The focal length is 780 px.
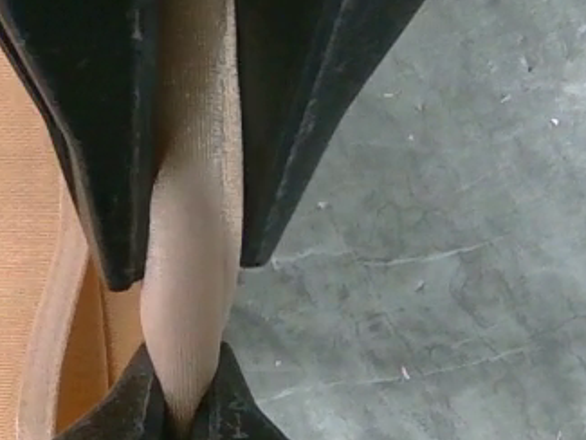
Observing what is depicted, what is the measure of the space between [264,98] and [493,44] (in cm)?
6.2

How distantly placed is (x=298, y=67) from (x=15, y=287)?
9.4 centimetres

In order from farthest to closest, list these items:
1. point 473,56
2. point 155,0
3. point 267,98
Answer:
1. point 473,56
2. point 267,98
3. point 155,0

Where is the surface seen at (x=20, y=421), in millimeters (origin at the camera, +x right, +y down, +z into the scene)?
(-59, 44, 162)

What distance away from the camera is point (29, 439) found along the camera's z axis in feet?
0.530

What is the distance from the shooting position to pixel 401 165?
154mm

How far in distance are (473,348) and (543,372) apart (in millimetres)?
15

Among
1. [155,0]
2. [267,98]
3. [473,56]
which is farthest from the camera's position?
[473,56]

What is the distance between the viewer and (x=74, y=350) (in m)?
0.158

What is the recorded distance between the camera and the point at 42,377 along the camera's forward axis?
0.160m

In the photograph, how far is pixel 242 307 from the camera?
161 mm

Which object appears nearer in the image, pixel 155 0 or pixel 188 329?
pixel 155 0

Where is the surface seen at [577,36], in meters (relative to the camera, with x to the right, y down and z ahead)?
(0.051, -0.033, 0.148)

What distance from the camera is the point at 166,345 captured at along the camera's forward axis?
0.402 feet

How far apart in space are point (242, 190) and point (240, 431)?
0.126 ft

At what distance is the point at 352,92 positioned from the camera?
10.0 cm

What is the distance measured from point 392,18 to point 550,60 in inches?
2.67

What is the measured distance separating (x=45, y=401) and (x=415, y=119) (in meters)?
0.095

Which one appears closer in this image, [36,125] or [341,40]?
[341,40]

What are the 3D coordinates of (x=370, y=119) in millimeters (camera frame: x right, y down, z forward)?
(14, -19, 153)

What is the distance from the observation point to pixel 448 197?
0.154m

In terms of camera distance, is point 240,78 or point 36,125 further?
point 36,125

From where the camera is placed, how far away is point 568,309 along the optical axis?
6.15 inches
